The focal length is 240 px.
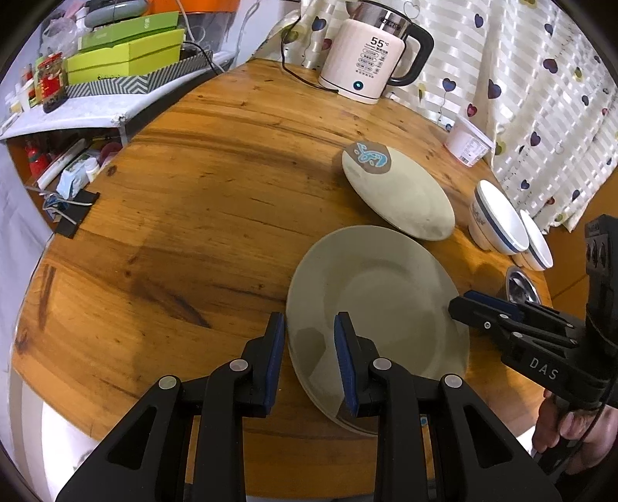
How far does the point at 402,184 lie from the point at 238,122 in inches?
8.35

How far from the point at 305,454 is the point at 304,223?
169mm

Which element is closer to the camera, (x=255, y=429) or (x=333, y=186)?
(x=255, y=429)

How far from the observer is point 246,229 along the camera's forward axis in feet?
0.57

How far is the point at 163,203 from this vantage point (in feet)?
0.54

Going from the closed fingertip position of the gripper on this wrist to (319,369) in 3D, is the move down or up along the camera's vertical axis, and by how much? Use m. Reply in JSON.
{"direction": "down", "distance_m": 0.022}

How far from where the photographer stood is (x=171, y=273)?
0.14 meters

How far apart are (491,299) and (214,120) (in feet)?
1.14

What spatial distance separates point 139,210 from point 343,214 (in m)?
0.18

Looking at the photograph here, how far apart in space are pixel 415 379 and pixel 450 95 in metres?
0.80

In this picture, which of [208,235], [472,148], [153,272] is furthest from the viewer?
[472,148]

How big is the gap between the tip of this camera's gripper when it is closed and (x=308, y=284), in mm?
21

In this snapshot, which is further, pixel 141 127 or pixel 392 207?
pixel 141 127

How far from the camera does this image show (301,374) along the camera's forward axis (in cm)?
11.1

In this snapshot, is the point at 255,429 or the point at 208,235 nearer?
the point at 255,429

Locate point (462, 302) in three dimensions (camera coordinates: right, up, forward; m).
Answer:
(0.118, -0.033, 0.150)

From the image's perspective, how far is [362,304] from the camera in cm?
15.1

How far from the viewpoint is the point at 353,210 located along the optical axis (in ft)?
0.72

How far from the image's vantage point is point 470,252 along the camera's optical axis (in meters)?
0.25

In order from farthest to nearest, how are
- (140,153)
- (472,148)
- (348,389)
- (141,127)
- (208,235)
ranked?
1. (472,148)
2. (141,127)
3. (140,153)
4. (208,235)
5. (348,389)

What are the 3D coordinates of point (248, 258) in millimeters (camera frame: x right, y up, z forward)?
(-41, 0, 163)

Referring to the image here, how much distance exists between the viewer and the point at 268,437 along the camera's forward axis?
0.11 metres

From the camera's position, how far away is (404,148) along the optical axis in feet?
1.12

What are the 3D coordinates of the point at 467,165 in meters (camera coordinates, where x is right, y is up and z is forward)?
(0.366, 0.215, 0.423)

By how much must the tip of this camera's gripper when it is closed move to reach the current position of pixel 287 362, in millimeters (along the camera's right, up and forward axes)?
(-12, -28, 3)

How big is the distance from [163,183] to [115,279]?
0.311 ft

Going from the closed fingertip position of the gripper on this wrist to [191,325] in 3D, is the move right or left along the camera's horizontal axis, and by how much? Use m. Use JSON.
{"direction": "left", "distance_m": 0.070}
